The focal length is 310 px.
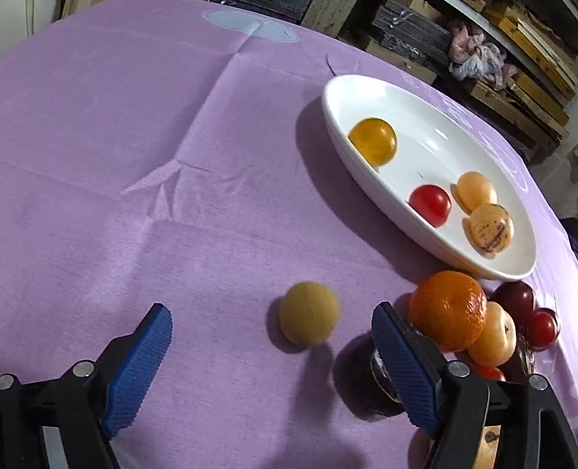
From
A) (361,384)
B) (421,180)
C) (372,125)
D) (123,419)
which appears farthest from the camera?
(421,180)

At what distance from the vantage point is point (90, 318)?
10.7cm

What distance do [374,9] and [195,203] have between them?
4.280 feet

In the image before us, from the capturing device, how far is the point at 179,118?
20.2 centimetres

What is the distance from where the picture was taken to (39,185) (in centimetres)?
12.9

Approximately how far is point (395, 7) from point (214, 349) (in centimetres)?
135.5

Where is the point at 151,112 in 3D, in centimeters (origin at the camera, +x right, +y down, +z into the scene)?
(-10.0, -9.0, 19.6)

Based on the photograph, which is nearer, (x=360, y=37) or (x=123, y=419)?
(x=123, y=419)

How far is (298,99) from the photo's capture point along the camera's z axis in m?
0.28

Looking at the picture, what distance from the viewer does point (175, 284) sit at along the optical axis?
0.435ft

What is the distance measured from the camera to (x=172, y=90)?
22.1 centimetres

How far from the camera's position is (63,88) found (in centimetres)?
17.9

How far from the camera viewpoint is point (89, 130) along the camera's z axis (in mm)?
166

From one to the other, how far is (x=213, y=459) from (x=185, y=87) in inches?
10.24

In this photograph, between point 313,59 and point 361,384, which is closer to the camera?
point 361,384

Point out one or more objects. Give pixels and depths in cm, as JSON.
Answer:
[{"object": "small tan round fruit", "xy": [309, 313], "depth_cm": 12.9}, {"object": "yellow tomato", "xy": [372, 140], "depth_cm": 20.7}, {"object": "white oval dish", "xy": [376, 180], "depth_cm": 17.5}]

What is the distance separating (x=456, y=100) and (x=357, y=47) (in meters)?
0.52

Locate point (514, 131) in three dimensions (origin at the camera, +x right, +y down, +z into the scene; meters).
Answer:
(1.174, -0.514, 1.200)
